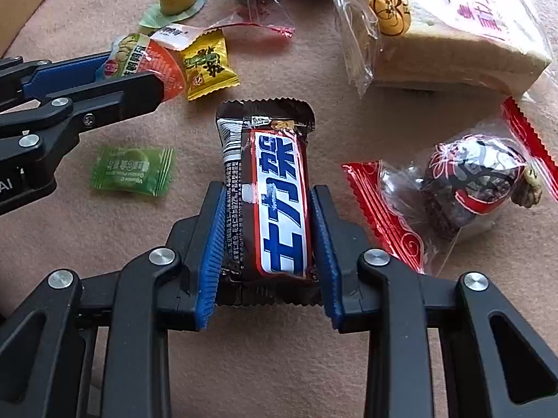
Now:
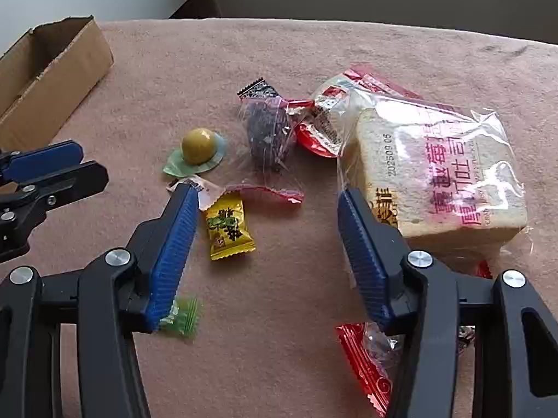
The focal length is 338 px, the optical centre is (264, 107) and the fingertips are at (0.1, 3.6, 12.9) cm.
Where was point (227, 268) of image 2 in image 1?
[207, 109]
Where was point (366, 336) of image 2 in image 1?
[382, 180]
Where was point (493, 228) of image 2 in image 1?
[517, 52]
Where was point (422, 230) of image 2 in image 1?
[438, 32]
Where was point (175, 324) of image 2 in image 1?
[144, 184]
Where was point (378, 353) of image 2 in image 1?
[399, 205]
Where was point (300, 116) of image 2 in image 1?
out of view
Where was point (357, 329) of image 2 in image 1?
[369, 169]
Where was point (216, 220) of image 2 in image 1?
[195, 59]
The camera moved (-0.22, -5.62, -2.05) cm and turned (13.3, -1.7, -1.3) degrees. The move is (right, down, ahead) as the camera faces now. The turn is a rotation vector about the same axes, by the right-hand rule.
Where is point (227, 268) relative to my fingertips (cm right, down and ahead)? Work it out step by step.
Match in image 1: (207, 109)
Lens distortion: too large to triangulate
Depth ≈ 18.6 cm
Right of the camera ≈ -2.2 cm
Down from the camera ≈ 9.7 cm
From the fingertips = (right, down, depth) − fingertips = (-2.2, 9.7, 18.6) − (0.1, 3.6, 12.9) = (-2.3, 6.1, 5.7) cm
Would closing now pinch that exact spot? no
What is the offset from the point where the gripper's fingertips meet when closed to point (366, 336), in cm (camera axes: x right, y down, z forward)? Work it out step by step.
Match in image 1: (382, 180)
Lens distortion: too large to triangulate
Depth ≈ 12.9 cm
Right of the camera ≈ 4.9 cm
Down from the camera ≈ 11.0 cm
From the fingertips = (right, down, depth) − fingertips = (4.9, 11.0, 12.9) − (0.1, 3.6, 12.9) = (4.8, 7.4, 0.0) cm
Would closing now pinch that exact spot? no
